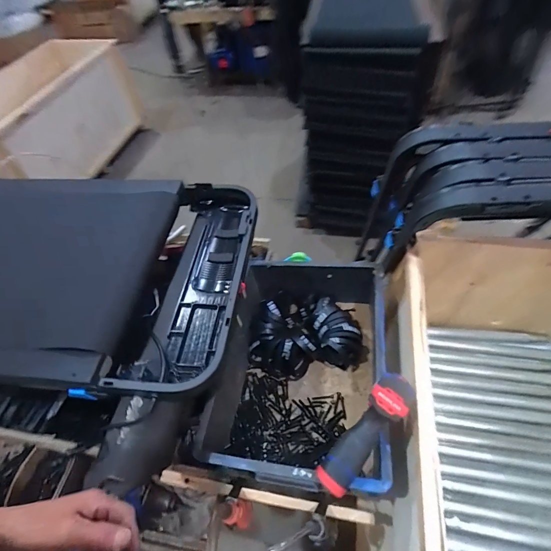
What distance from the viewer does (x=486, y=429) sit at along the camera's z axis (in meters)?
0.820

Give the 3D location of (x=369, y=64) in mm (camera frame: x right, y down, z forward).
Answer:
(304, -679, 1065)

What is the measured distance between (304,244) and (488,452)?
1.342 m

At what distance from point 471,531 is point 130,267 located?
1.056 meters

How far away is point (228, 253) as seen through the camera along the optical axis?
711 millimetres

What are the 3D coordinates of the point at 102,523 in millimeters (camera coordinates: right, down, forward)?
(-201, 287, 383)

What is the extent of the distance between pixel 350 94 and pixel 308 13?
854 millimetres

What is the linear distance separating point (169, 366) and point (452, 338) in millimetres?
798

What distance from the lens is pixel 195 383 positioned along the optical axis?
1.641ft

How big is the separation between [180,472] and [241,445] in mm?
133

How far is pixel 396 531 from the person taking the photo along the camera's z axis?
2.094ft

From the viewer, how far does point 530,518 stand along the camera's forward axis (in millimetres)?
703

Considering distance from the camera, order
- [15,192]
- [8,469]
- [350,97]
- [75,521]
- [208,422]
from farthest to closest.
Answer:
[350,97]
[15,192]
[8,469]
[208,422]
[75,521]

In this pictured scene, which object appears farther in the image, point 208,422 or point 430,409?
point 208,422

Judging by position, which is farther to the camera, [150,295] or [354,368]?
[150,295]

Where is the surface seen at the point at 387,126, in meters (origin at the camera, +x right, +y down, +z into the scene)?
(0.450, -0.597, 1.327)

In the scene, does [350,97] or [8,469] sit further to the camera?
[350,97]

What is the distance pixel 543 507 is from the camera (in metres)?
0.715

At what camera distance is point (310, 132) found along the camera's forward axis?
4.525 ft

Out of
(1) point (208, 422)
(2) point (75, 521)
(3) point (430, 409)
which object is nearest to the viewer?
(2) point (75, 521)

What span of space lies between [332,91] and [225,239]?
77.6cm

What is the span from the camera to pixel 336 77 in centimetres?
110.2

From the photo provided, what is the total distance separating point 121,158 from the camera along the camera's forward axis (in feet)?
7.009
